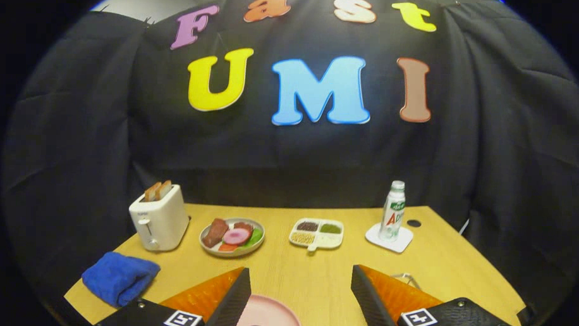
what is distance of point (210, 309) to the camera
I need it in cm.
Estimated at 7 cm.
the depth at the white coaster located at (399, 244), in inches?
19 in.
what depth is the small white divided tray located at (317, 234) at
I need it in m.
About 0.56 m.
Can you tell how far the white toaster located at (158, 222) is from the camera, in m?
Looks like 0.44 m.
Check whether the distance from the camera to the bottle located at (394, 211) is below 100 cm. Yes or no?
Yes.
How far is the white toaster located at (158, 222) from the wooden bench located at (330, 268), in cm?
Roughly 46 cm in a straight line.
